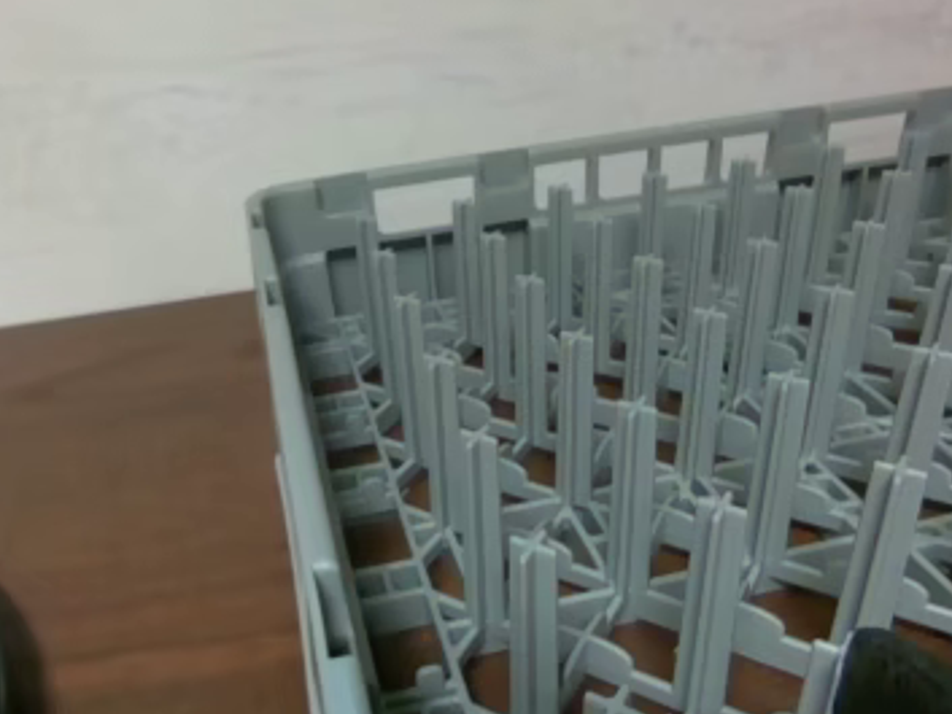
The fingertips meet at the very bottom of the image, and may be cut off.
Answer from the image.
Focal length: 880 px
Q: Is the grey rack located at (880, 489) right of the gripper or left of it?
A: right
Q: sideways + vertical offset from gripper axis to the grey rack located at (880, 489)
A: right: 13.4 cm and down: 5.3 cm
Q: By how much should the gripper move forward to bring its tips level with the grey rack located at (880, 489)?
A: 13.6 cm
